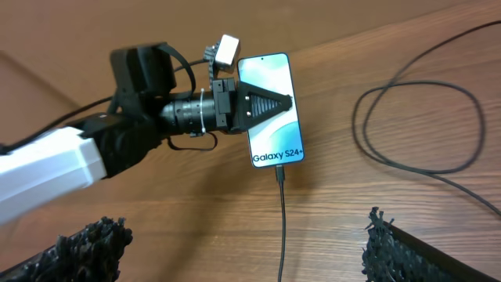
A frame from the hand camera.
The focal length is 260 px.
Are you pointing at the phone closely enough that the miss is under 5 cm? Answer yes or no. no
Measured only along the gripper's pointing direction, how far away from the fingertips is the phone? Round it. 25 cm
